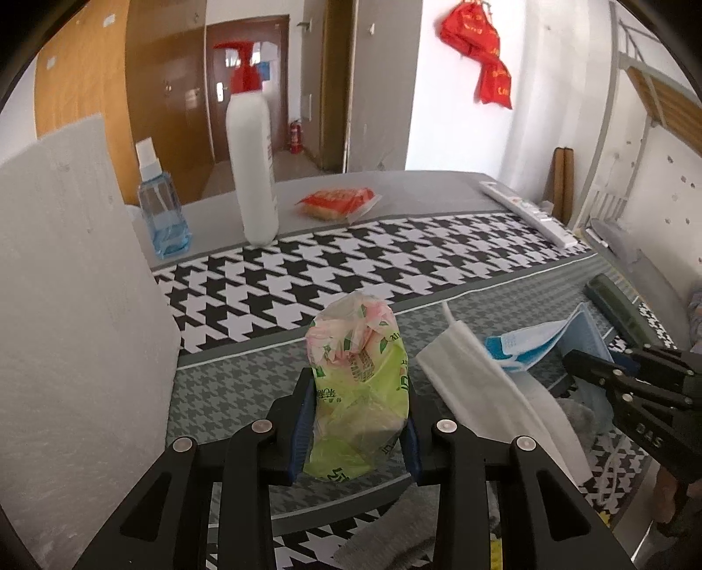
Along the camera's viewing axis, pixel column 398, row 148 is 120.8cm out.
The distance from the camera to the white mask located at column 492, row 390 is 12.0cm.
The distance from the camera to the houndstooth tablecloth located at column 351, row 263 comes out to 23.0cm.
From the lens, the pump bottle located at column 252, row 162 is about 18.9cm away.
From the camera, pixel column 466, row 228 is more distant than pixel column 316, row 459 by 20.1cm.
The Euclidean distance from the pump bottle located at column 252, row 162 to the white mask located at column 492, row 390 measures 23.2cm.
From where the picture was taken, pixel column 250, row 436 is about 6.8cm away.
